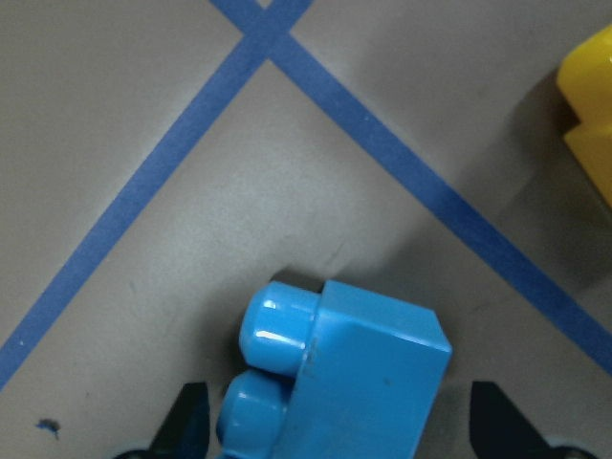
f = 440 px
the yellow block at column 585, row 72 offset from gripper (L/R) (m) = 0.059 to the right
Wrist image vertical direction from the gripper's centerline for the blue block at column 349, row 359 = up
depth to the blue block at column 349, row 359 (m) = 0.121
